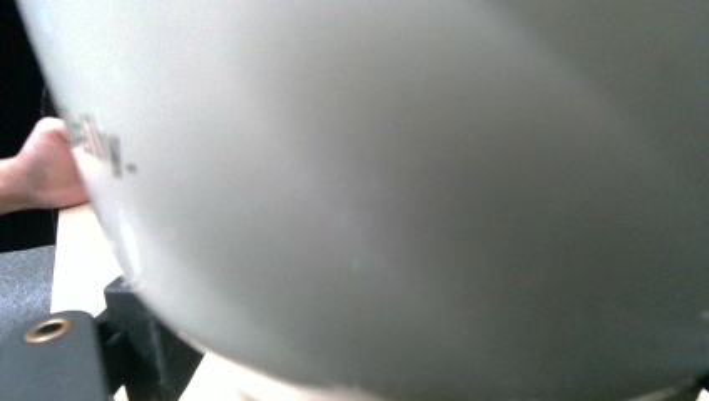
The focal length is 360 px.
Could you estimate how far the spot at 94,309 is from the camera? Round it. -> 26 centimeters
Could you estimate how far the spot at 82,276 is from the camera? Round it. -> 29 centimeters
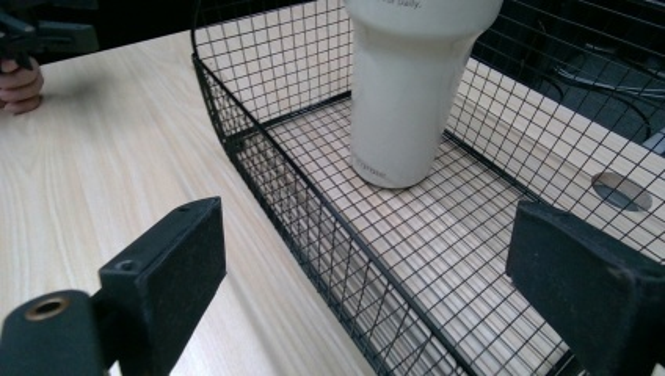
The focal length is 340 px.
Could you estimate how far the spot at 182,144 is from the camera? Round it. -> 35 centimeters
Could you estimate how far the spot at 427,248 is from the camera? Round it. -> 27 centimeters
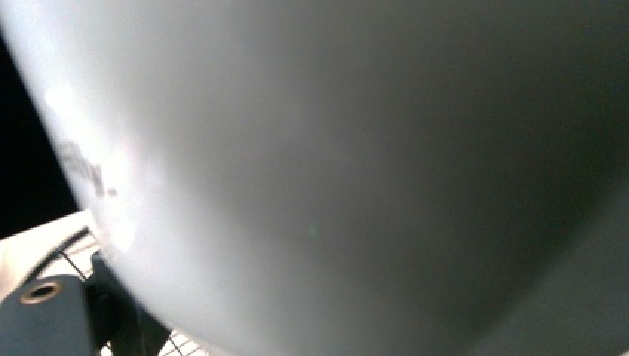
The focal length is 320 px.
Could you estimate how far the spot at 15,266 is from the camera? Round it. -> 33 centimeters
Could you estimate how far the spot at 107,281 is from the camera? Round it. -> 7 centimeters
